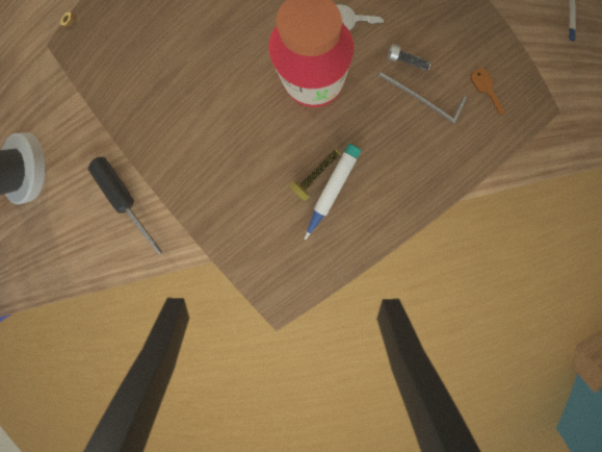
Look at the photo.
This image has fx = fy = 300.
Input: need to line the fingers up with the key at pixel (354, 18), which way, left or right?
Output: right
Input: camera to the marker at pixel (334, 185) distance pls
Measure in millimeters.
Output: 236
Input: How far should the end effector advance along its axis to be level with the bolt at pixel (407, 57) (millimeters)?
Output: 155
